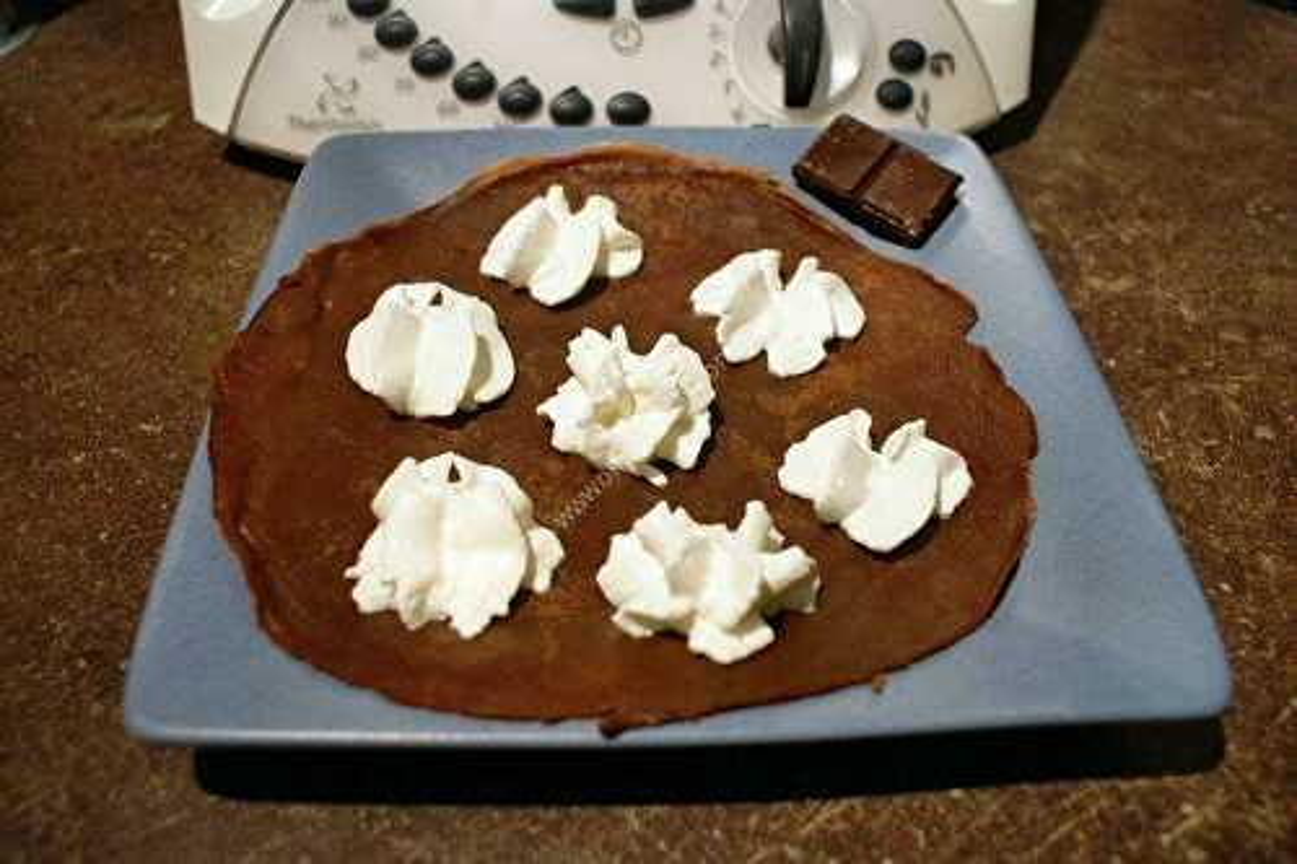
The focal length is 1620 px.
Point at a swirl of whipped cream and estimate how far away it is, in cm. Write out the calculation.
Position in the image: (706, 579)
Edges: (600, 572), (818, 587)
Span in pixels = √((818 - 600)² + (587 - 572)²) = 219 px
Physical span ≈ 5.6 cm
Depth = focal length · physical span / span in pixels = 1620 · 5.6 / 219 = 41.4 cm
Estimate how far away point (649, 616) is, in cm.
41.5
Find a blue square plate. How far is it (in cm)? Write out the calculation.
Position in the image: (1005, 675)
Edges: (172, 528), (1160, 512)
Span in pixels = √((1160 - 172)² + (528 - 512)²) = 988 px
Physical span ≈ 25.7 cm
Depth = focal length · physical span / span in pixels = 1620 · 25.7 / 988 = 42.1 cm
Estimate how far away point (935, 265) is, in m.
0.515
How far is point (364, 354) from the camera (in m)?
0.478
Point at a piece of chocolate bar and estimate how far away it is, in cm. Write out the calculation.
Position in the image: (878, 180)
Edges: (808, 149), (945, 214)
Span in pixels = √((945 - 808)² + (214 - 149)²) = 152 px
Physical span ≈ 4.9 cm
Depth = focal length · physical span / span in pixels = 1620 · 4.9 / 152 = 52.2 cm
